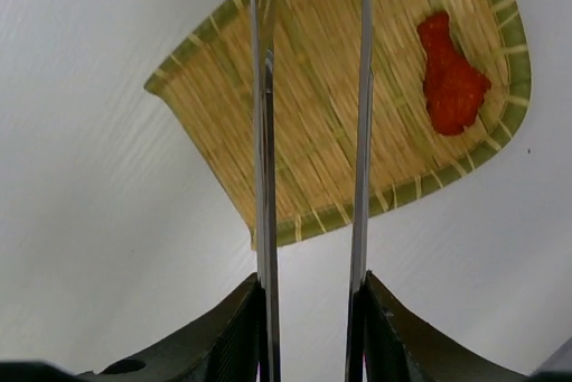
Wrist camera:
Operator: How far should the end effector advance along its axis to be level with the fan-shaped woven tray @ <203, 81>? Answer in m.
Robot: Approx. 0.153 metres.
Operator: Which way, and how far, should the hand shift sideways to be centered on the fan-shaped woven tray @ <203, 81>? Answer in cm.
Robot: 6.7 centimetres left.
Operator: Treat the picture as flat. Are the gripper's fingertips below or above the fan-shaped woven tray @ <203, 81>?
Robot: Below.
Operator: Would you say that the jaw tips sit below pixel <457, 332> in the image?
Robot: No.
